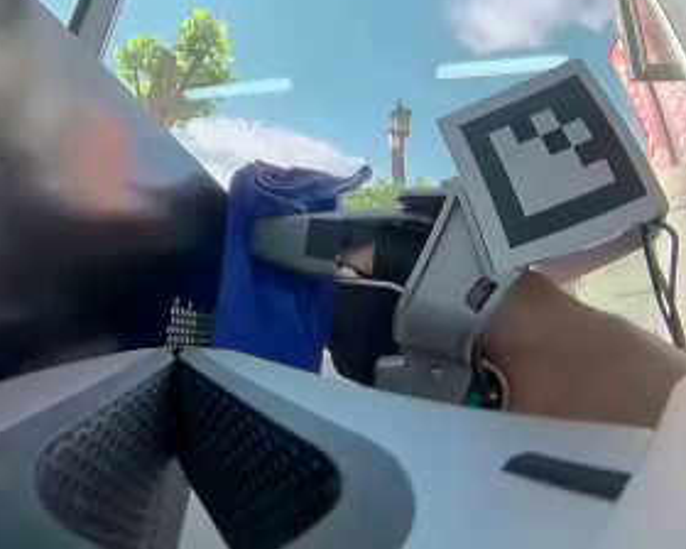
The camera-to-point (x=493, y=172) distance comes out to 143 mm.
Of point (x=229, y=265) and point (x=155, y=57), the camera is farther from point (x=155, y=57).
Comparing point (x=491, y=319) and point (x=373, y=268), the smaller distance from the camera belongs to point (x=491, y=319).
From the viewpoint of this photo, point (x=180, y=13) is 988 mm away.
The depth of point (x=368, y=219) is 176 mm.
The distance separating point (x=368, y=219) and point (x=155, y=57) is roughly 1192 mm.
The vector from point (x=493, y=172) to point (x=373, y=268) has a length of 65 mm.
